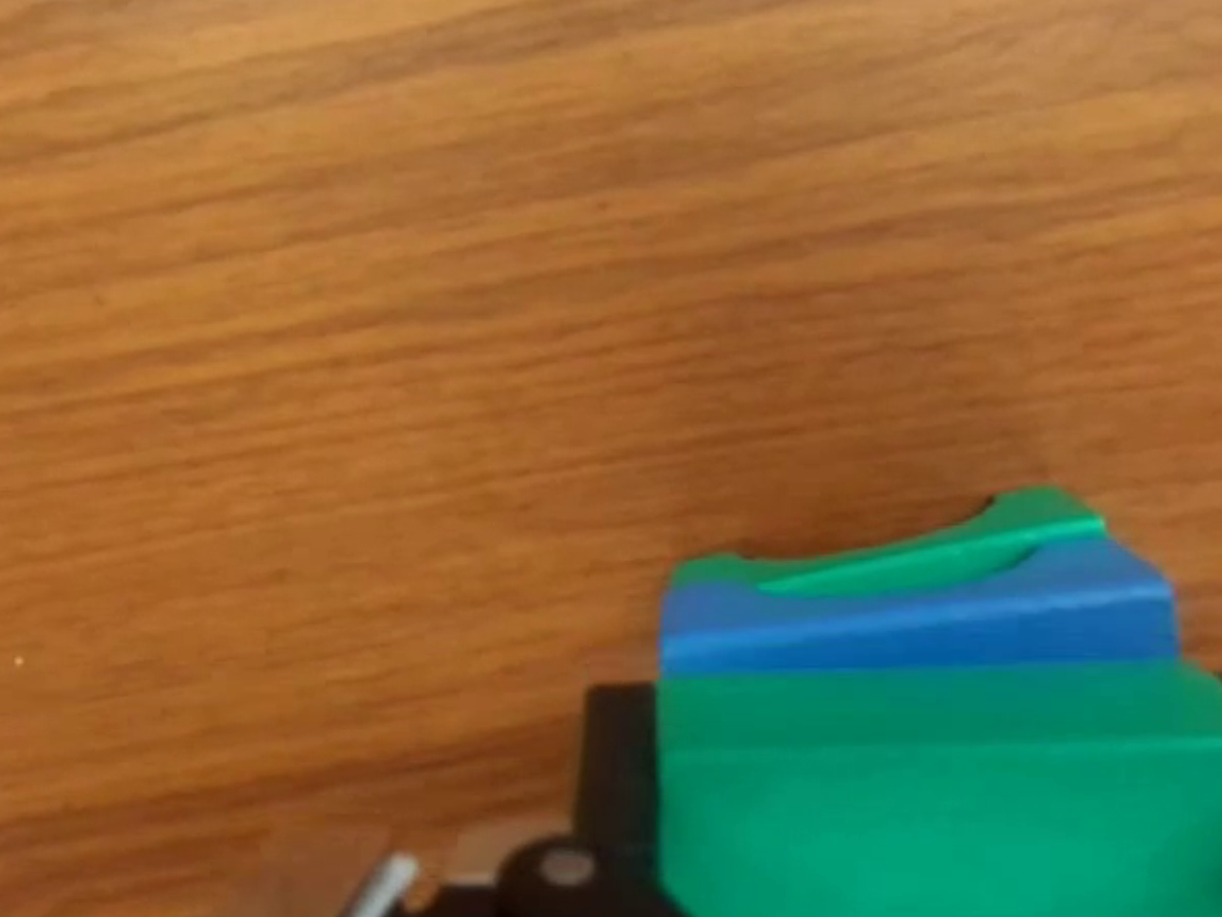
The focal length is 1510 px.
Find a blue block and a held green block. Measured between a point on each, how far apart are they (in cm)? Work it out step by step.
Blue block: pixel (913, 629), depth ~ 18.0 cm
Held green block: pixel (986, 878), depth ~ 14.4 cm
Gap across the image ~ 2.3 cm
Depth gap = 18.0 - 14.4 = 3.6 cm
Straight-line distance = sqrt(gap across the image**2 + depth gap**2) = sqrt(2.3**2 + 3.6**2) = 4.3 cm
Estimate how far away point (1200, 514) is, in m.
0.229
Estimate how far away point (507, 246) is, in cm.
22.3
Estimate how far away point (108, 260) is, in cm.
22.4
